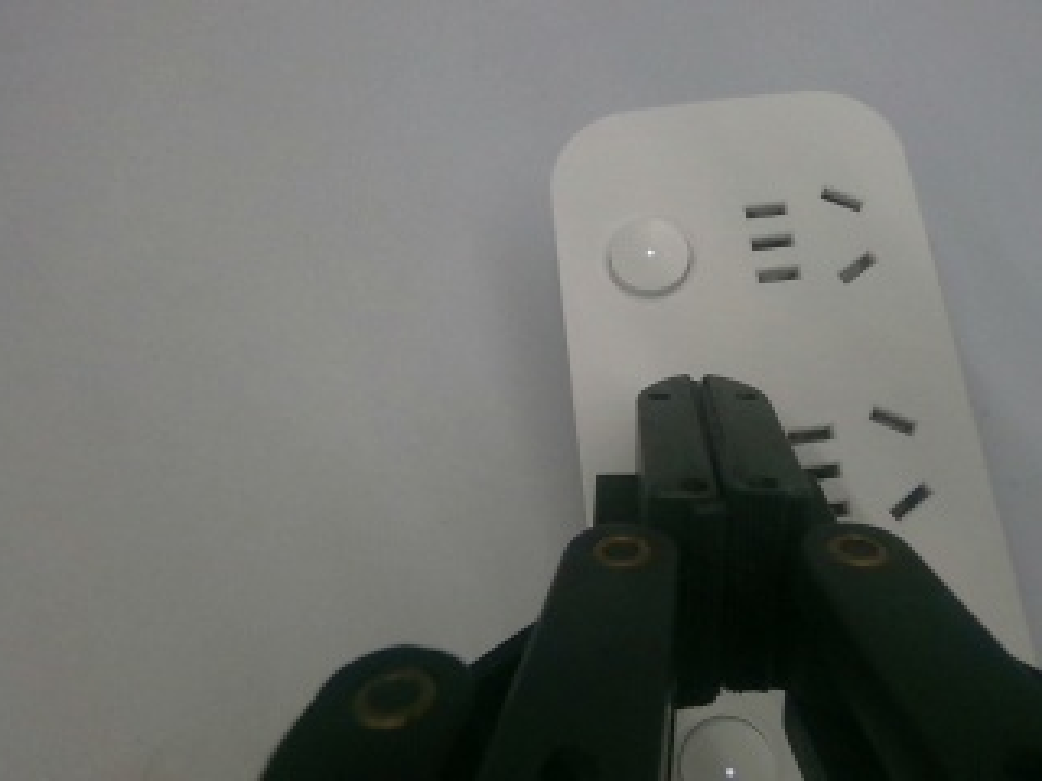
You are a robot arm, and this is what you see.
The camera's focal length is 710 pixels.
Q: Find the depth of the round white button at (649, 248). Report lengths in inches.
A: Around 4.9 inches.
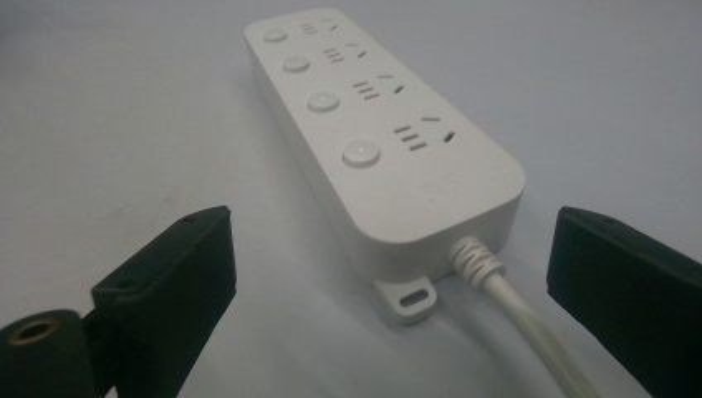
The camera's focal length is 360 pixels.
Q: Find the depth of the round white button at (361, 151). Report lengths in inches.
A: Around 5.5 inches.
